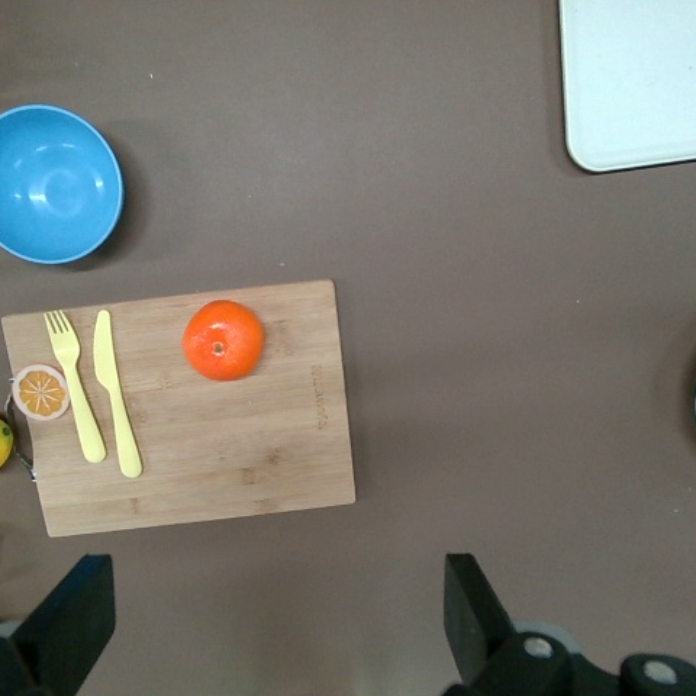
> Should the orange at (x=222, y=337) go left or right, in this view, to end up in line with the gripper?
right
> In this gripper-camera shot, is the cutting board at (x=258, y=442) positioned within 22 cm of the fingertips, measured point to point? (Y/N)
N
> Down or up in the picture: which way must the cutting board at (x=258, y=442) go to end up at the orange at (x=222, y=337)?
up
